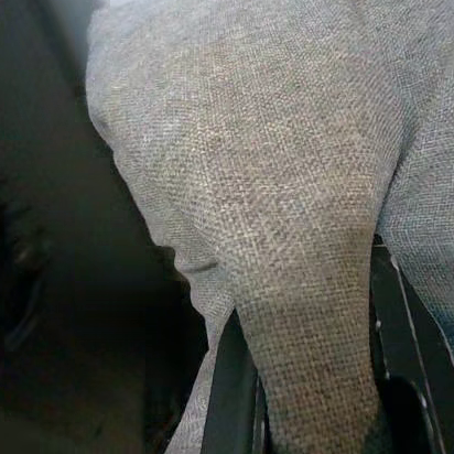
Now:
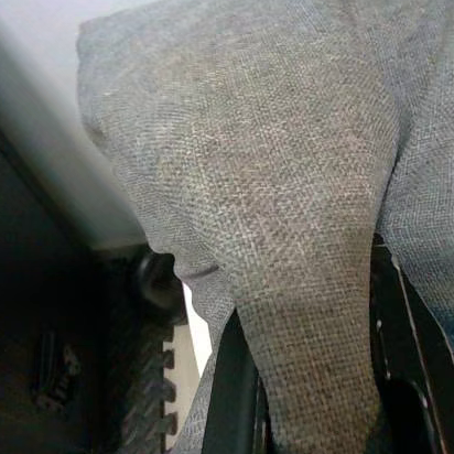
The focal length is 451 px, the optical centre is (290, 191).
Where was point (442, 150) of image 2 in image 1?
[446, 155]
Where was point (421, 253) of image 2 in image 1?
[420, 257]
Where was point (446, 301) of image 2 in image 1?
[445, 306]
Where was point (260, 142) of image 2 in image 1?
[265, 140]
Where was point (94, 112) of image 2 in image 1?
[101, 104]
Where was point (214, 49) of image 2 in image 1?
[222, 42]
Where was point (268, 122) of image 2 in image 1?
[273, 120]
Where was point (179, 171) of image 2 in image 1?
[183, 168]
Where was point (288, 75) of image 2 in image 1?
[294, 71]
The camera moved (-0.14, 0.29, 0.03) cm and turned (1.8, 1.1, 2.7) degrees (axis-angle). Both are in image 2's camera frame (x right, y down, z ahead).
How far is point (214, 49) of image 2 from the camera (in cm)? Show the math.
Same point in image 1: (222, 42)
Lens distortion: small
Without the rotation = (222, 42) rotated by (-1.8, -1.1, -2.7) degrees = (207, 61)
Shift in y = 61 - 49 = 12 px
Pixels from centre = 61 - 191 = -130 px
Depth = (focal length * move down - pixels from centre * move ahead) / shift = (451 * 0.29 - (-130) * 0.03) / 12 = (130.79 - (-3.9)) / 12 = 134.69 / 12 = 11.2 cm
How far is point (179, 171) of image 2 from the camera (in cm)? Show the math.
Same point in image 1: (183, 168)
Lens distortion: small
Without the rotation = (183, 168) rotated by (-1.8, -1.1, -2.7) degrees = (173, 187)
Shift in y = 187 - 171 = 16 px
Pixels from centre = 187 - 191 = -4 px
Depth = (focal length * move down - pixels from centre * move ahead) / shift = (451 * 0.29 - (-4) * 0.03) / 16 = (130.79 - (-0.12)) / 16 = 130.91 / 16 = 8.2 cm
